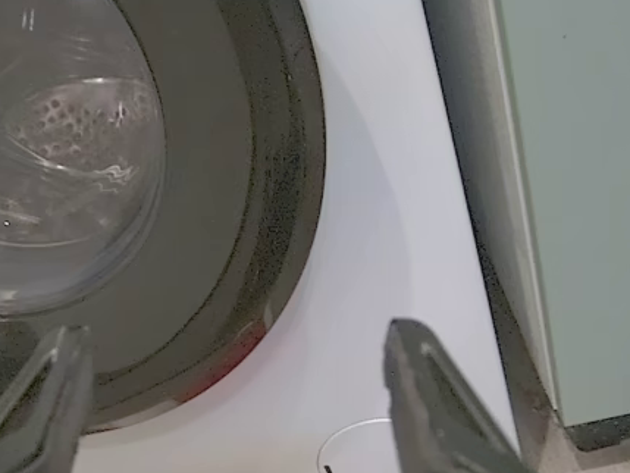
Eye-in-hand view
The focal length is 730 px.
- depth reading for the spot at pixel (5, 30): 420 millimetres
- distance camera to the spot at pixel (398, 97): 439 millimetres
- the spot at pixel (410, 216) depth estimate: 487 millimetres
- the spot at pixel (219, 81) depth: 393 millimetres
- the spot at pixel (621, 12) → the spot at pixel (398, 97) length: 131 millimetres
